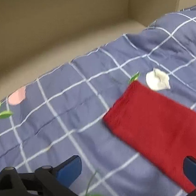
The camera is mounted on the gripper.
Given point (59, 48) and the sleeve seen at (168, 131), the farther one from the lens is point (59, 48).
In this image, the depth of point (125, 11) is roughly 134.9 centimetres.
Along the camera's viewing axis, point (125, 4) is 129.9 centimetres out.
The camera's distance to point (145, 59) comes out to 26.4 centimetres.
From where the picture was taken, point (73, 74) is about 25.0 centimetres away.
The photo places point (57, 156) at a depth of 18.0 centimetres.
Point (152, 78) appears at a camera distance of 24.1 centimetres.
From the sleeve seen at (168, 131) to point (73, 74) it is 15.4 centimetres.
